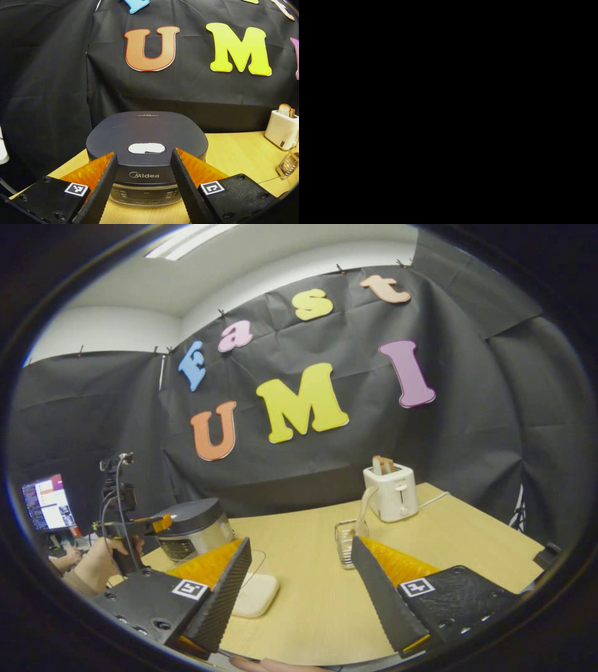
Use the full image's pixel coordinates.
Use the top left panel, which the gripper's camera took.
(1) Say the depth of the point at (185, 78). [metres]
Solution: 0.543
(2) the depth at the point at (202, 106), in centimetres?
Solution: 54.4
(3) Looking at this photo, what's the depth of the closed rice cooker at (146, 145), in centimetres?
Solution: 17.6
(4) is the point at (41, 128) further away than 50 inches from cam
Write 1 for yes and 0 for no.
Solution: 0
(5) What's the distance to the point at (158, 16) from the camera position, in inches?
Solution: 20.3
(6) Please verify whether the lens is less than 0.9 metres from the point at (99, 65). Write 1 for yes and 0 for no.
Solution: 1
